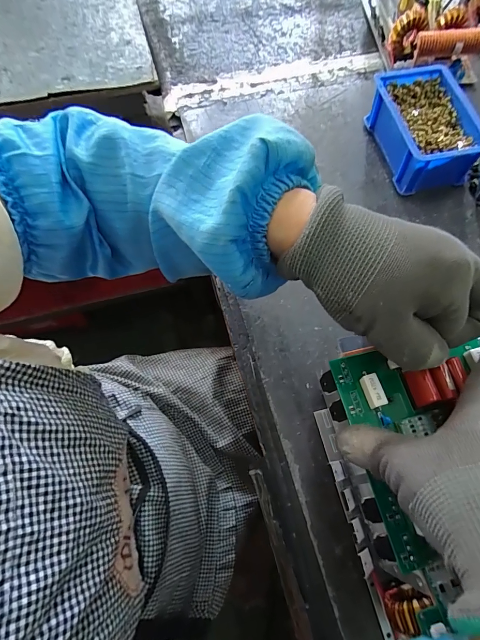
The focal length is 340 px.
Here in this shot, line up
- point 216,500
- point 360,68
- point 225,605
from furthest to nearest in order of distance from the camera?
1. point 225,605
2. point 360,68
3. point 216,500

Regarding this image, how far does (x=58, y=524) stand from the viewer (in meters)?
0.186

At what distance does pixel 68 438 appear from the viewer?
0.215m

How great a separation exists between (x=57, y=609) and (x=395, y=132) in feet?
1.773

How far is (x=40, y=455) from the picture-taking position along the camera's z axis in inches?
7.67

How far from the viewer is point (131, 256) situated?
280 millimetres

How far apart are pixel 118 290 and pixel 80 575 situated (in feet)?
2.643

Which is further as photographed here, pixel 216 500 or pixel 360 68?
pixel 360 68

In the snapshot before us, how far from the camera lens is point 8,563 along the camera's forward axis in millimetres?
160

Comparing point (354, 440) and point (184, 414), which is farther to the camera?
point (184, 414)

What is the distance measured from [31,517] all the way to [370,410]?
207mm

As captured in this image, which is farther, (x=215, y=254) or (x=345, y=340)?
(x=345, y=340)

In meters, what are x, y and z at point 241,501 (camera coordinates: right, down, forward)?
(0.004, 0.258, 0.450)

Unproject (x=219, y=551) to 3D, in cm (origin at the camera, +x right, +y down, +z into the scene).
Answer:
(-2.5, 30.1, 40.8)

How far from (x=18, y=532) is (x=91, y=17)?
2.306 ft

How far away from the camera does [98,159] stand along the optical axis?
9.35 inches

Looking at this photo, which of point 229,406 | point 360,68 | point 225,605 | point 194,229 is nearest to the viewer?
point 194,229

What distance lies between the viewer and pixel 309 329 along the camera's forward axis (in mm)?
350

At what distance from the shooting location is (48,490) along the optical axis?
18.8cm

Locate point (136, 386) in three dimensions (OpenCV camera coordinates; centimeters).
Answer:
(-13.6, 9.4, 46.3)

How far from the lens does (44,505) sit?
0.602 feet

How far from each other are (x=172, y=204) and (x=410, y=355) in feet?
0.529

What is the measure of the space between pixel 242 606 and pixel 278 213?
101.8 cm
